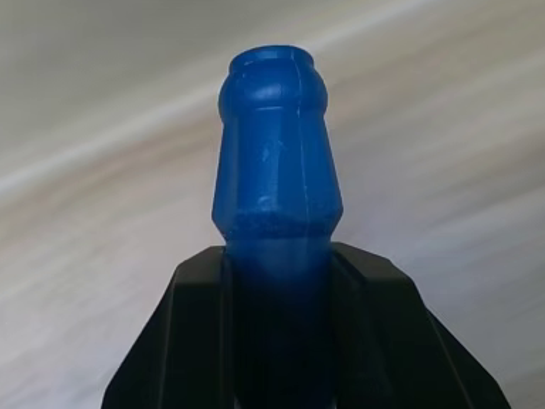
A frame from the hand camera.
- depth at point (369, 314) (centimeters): 7.2
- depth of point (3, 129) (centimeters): 17.7
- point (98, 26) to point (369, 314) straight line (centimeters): 14.9
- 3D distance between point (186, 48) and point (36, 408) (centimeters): 11.6
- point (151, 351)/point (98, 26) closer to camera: point (151, 351)
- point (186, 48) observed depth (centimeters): 17.5
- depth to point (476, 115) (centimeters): 15.8
